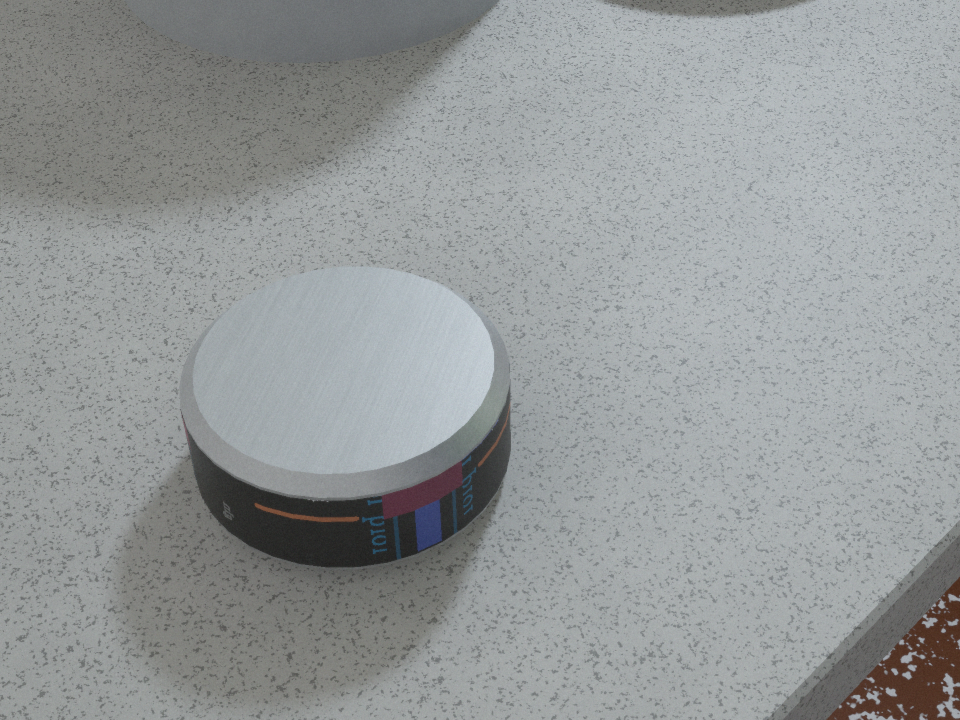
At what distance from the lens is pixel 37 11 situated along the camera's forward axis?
1.919 ft

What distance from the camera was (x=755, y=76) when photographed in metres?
0.542

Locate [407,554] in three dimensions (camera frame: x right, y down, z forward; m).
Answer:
(-0.018, 0.049, 0.377)

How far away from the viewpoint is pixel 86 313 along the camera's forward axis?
455mm

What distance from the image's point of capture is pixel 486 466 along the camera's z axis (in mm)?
380

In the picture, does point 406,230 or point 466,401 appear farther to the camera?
point 406,230

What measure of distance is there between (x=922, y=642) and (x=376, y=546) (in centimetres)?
122.4

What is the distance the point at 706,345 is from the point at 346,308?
109 millimetres

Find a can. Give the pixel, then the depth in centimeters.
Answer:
[348,417], 37.2 centimeters

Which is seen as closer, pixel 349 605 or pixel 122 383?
pixel 349 605

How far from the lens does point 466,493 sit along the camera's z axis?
0.377m

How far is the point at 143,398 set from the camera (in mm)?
428

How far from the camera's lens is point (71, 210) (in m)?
0.492

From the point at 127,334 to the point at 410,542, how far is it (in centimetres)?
12.6

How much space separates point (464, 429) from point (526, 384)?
0.208ft

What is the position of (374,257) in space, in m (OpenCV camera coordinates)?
(-0.033, -0.032, 0.472)

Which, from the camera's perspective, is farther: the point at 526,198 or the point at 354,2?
the point at 354,2

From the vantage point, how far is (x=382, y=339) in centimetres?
39.2
